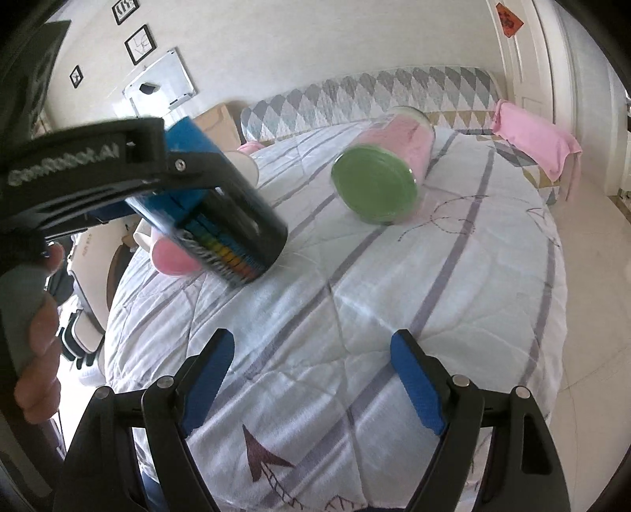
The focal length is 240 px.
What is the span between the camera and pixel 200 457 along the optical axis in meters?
0.09

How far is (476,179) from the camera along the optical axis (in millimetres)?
177

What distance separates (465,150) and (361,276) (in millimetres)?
218

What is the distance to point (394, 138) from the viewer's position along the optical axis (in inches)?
5.75

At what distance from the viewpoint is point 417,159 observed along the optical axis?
0.491 feet

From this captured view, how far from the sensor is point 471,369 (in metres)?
0.09

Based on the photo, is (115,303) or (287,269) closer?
(287,269)

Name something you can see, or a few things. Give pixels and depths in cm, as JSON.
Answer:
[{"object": "cup", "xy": [221, 221], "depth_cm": 12.7}]

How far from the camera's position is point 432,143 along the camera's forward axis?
0.610 ft

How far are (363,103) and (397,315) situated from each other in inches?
51.25

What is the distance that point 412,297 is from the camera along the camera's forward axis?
0.410ft

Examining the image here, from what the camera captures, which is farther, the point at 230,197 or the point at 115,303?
the point at 115,303

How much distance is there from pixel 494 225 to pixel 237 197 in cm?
17.4

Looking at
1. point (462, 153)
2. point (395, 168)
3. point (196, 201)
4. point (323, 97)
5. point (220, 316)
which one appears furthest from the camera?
point (323, 97)

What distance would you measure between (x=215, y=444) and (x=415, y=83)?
148.3cm

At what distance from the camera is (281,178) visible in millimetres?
300

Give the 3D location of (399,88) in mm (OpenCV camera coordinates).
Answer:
(465, -954, 953)

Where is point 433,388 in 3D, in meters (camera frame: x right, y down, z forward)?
(0.041, 0.040, 0.067)
